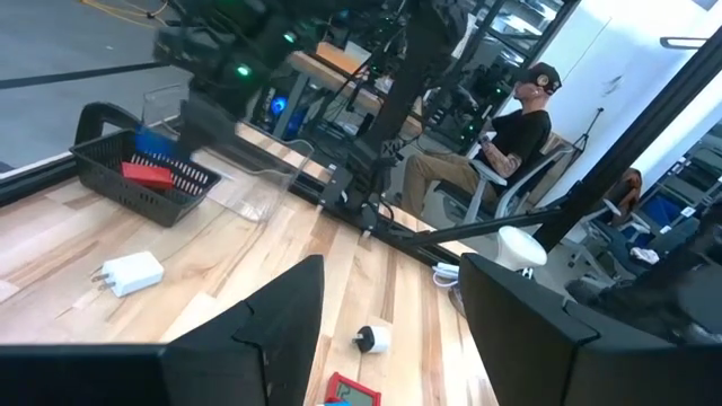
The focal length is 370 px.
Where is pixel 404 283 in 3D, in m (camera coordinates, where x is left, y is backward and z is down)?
(-0.075, -0.672, 0.142)

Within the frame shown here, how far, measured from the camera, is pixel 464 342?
2.020ft

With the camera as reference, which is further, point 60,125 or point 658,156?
point 658,156

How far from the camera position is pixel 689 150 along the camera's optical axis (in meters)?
4.044

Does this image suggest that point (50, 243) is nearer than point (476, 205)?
Yes

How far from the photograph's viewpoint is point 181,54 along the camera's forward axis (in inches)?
14.68

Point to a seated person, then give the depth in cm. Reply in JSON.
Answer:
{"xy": [508, 140], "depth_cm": 227.2}

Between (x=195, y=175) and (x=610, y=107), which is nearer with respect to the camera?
(x=195, y=175)

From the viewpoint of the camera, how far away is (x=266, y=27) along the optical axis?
0.375 metres

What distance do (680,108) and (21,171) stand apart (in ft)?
3.035

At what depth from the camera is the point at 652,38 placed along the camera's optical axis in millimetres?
3664

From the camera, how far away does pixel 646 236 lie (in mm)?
3759

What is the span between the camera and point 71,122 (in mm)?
2001

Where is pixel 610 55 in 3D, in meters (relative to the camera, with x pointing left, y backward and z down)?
(-2.606, -3.807, -1.587)

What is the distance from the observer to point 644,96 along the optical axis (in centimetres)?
383.0

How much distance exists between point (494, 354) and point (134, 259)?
42.4 cm

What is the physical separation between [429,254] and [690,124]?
476.0 centimetres

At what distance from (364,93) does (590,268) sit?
343.1cm
